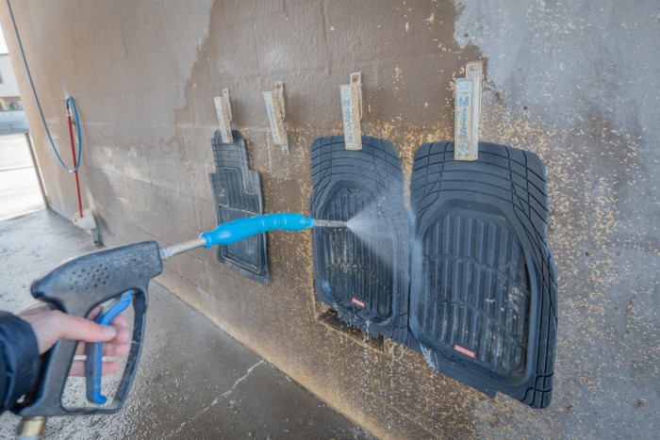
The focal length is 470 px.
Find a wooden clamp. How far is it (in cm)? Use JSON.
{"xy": [468, 113], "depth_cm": 116.8}
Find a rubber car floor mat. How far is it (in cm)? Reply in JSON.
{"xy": [484, 270], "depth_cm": 122.5}
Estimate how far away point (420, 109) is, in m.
1.303
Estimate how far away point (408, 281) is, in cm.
143.5
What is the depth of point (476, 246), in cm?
122.0
